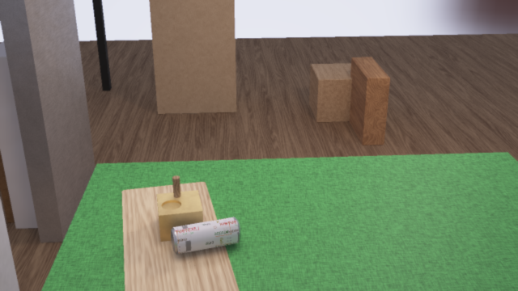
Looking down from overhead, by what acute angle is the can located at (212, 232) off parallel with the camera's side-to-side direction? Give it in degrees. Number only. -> 18
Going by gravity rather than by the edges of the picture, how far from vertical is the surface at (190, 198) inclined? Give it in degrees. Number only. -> 90
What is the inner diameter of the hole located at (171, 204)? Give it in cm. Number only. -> 4
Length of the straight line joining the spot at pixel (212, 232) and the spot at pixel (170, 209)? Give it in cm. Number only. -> 11
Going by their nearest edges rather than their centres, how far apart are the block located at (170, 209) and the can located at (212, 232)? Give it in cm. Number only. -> 1
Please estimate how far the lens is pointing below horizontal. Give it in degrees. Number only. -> 24
